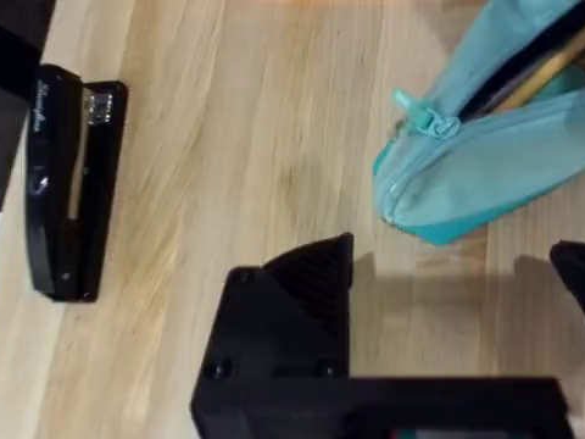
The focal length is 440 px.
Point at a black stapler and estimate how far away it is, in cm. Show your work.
Position in the image: (71, 183)
Opposite edges: (49, 297), (83, 82)
Size in pixels = sqrt((83 - 49)^2 + (297 - 82)^2) = 218 px
Physical size: about 16.6 cm
Distance = focal length * physical size / size in pixels = 440 * 16.6 / 218 = 33.5 cm
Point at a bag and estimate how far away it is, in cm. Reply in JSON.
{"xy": [540, 145], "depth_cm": 24.0}
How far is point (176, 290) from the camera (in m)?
0.338
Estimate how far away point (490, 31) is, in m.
0.240
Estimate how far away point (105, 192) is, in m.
0.361
